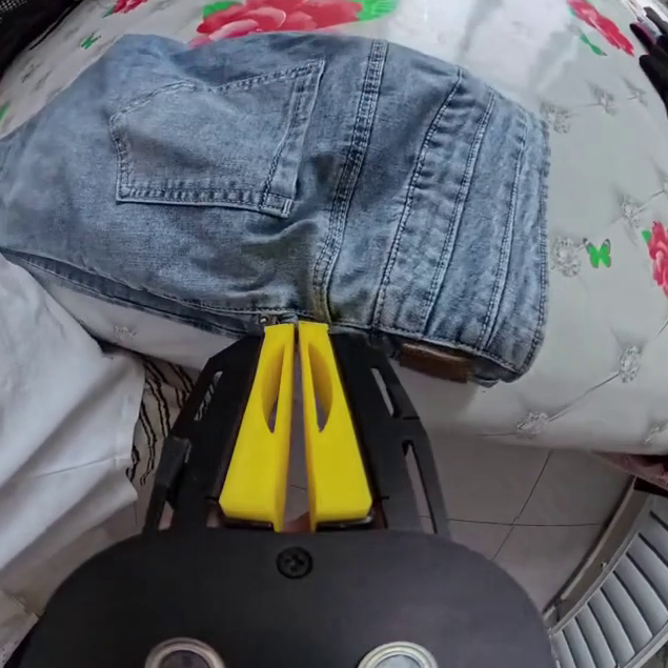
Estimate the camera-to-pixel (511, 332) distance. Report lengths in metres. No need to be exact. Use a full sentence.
The distance between the lens and pixel (511, 332) is 0.17 metres.
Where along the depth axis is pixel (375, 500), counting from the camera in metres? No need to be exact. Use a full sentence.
The z-distance from the camera to pixel (375, 500) is 0.06 metres.
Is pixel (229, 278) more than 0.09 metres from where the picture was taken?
Yep.
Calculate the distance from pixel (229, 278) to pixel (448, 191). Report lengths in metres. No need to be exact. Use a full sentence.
Between pixel (229, 278) and pixel (448, 191), the distance is 0.17 metres.
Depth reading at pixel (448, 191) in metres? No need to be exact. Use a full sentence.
From where the picture was taken, pixel (448, 191) is about 0.19 metres away.
